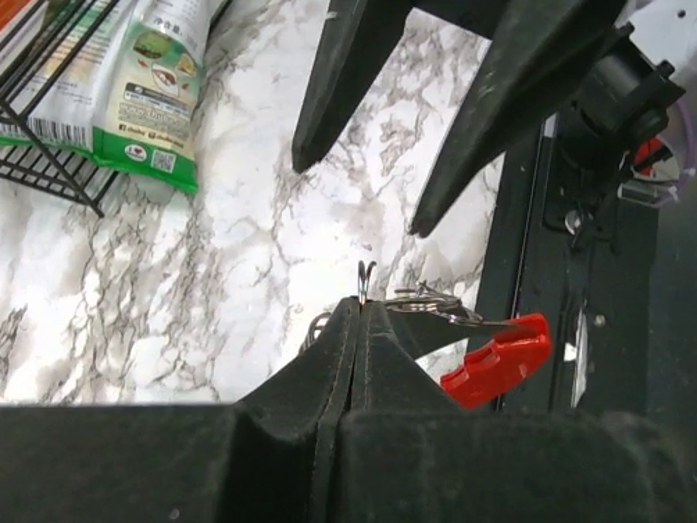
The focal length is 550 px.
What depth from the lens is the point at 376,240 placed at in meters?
0.514

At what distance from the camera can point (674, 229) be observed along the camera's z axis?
0.522m

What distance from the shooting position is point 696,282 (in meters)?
0.500

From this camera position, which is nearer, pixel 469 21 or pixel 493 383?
pixel 469 21

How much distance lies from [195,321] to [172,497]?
1.536 ft

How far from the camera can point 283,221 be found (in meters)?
0.521

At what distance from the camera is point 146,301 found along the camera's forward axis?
0.488 meters

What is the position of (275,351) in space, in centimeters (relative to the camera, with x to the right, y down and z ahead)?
(-6.2, 7.7, 47.2)

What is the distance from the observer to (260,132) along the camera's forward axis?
55.9cm

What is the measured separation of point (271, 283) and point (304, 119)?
0.372 m

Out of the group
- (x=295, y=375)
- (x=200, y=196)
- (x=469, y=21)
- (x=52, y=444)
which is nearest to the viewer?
(x=52, y=444)

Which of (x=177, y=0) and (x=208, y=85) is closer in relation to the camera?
(x=177, y=0)

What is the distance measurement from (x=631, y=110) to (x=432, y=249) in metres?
0.207

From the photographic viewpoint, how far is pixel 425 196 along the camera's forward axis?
0.427 feet

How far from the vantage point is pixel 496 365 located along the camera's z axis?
191 millimetres

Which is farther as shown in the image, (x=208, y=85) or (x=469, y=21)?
(x=208, y=85)

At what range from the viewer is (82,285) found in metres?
0.492

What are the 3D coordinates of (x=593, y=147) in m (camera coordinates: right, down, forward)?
(0.236, -0.110, 0.503)

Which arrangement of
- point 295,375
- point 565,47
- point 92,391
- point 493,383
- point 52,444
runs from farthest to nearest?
point 92,391 → point 493,383 → point 565,47 → point 295,375 → point 52,444

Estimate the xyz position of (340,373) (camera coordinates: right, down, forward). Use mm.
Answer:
(-1, 19, 93)

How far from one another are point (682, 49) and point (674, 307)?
234 millimetres

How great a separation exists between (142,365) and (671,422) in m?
0.451

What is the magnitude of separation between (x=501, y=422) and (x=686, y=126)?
0.666 meters
